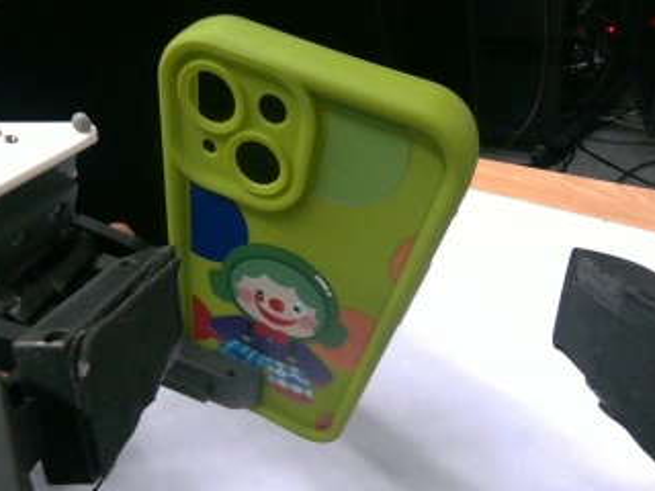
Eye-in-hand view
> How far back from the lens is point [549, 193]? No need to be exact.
49 centimetres
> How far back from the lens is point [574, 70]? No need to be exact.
155 centimetres
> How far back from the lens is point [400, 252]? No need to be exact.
11 centimetres
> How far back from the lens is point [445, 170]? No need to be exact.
9 centimetres
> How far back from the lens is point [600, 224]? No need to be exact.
41 centimetres
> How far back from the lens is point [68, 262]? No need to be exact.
19 centimetres
